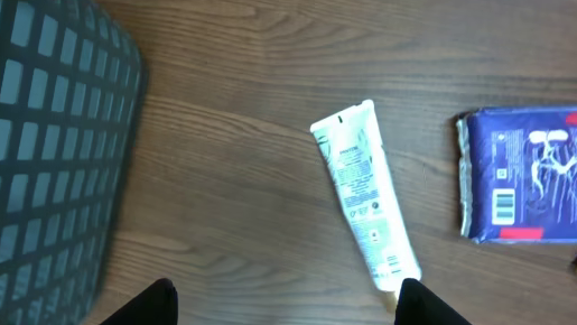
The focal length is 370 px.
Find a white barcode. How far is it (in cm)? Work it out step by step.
Location: (504, 195)
Edges: (503, 188), (503, 224)
Span in pixels = 224 - 188 = 36 px
True span ≈ 3.3 cm
Distance from the camera = focal length · true span / span in pixels = 370 · 3.3 / 36 = 33.9 cm
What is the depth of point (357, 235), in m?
0.375
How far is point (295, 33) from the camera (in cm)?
41.1
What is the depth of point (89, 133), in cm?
31.3
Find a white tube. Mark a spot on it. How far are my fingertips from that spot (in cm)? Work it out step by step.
Where the fingertips would meet: at (276, 299), depth ≈ 9.5 cm
White tube: at (347, 135), depth ≈ 38.1 cm
Forward = object depth - fingertip depth = 38.1 - 9.5 = 28.6 cm
Right of the fingertips ≈ 7.1 cm
Down from the fingertips ≈ -7.1 cm
Total distance = √(forward² + right² + down²) = √(28.6² + 7.1² + (-7.1)²) = 30.3 cm
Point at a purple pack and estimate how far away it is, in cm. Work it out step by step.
Location: (539, 151)
Edges: (537, 108), (537, 242)
Span in pixels = 242 - 108 = 134 px
True span ≈ 12.4 cm
Distance from the camera = focal length · true span / span in pixels = 370 · 12.4 / 134 = 34.2 cm
